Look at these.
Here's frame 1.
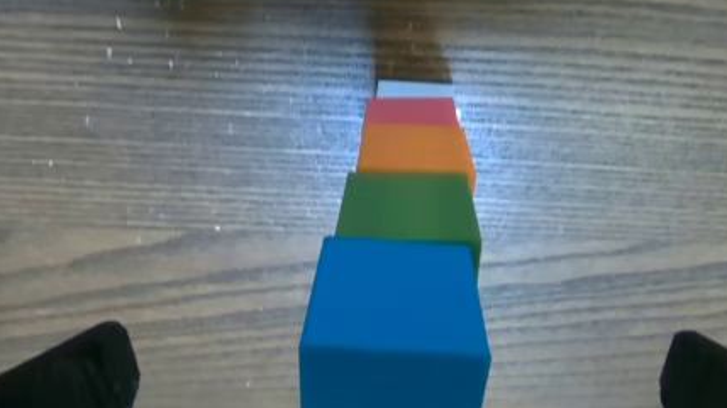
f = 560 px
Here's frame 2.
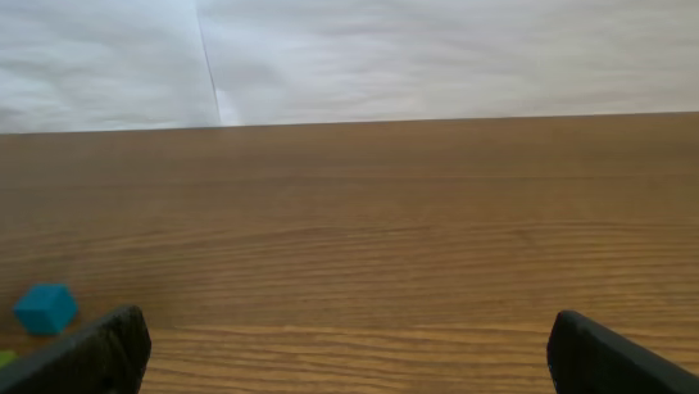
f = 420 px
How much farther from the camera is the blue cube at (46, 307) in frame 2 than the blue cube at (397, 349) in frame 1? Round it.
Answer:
9 inches.
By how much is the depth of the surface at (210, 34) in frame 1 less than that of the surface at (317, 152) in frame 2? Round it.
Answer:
15 inches.
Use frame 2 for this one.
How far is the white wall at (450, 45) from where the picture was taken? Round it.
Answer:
22 inches.
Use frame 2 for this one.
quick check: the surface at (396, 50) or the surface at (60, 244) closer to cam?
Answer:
The surface at (60, 244).
